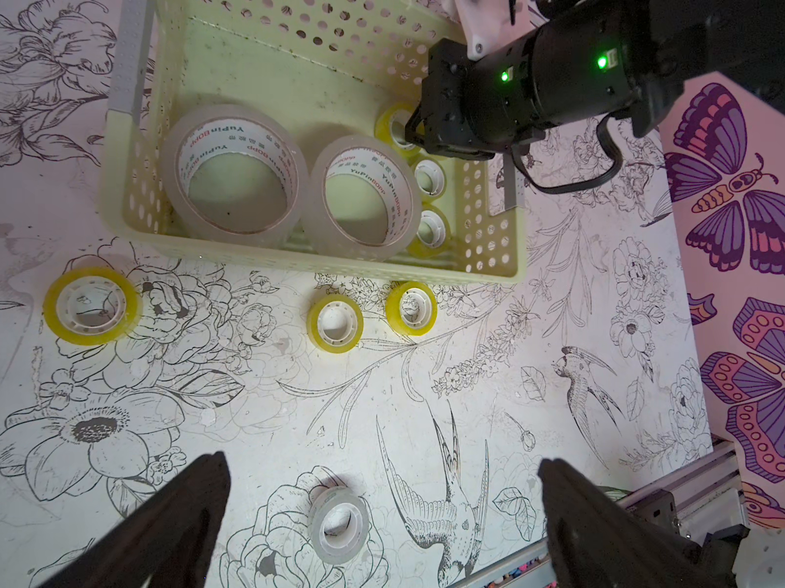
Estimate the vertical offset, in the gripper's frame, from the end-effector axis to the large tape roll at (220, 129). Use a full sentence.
The gripper's vertical error to the large tape roll at (220, 129), expressed in its own frame, is 76 mm up.
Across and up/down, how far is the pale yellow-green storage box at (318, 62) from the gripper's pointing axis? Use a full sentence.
To line the gripper up with the pale yellow-green storage box at (318, 62) in its own frame, it should move 62 mm to the left and 126 mm up.
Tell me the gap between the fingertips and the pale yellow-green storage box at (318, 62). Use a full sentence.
The pale yellow-green storage box at (318, 62) is located 340 mm from the end effector's fingertips.
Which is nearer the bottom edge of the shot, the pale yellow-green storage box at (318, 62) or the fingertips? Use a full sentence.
The fingertips are nearer the bottom of the shot than the pale yellow-green storage box at (318, 62).
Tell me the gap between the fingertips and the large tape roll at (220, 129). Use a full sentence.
The large tape roll at (220, 129) is located 247 mm from the end effector's fingertips.
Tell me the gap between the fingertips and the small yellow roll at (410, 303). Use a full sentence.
The small yellow roll at (410, 303) is located 239 mm from the end effector's fingertips.
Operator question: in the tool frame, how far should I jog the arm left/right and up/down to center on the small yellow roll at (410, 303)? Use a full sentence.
Aligning the claw with the small yellow roll at (410, 303) in the end effector's frame takes 26 mm to the right and 73 mm down.
